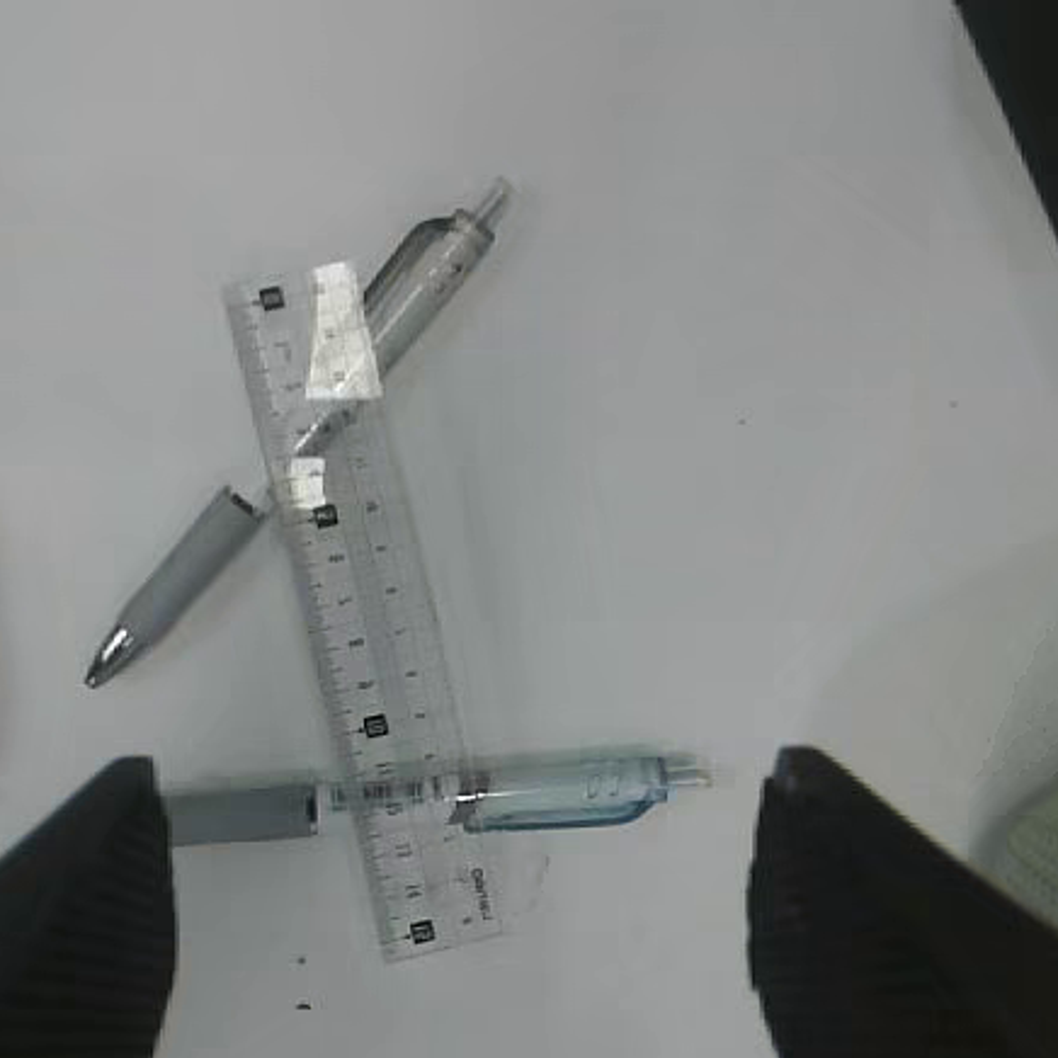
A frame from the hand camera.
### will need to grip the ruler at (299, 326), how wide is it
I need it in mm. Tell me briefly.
The estimated width of the ruler at (299, 326) is 30 millimetres.

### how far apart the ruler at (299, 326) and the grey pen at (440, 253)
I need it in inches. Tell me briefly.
Between the ruler at (299, 326) and the grey pen at (440, 253), the distance is 1.4 inches.

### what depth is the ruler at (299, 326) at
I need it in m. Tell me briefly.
The ruler at (299, 326) appears at a camera distance of 0.276 metres.

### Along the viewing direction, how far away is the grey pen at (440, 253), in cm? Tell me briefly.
From where the picture was taken, the grey pen at (440, 253) is about 27.0 centimetres away.

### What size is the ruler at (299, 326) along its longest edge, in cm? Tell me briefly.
A ruler laid along the ruler at (299, 326) would read about 16.5 centimetres.

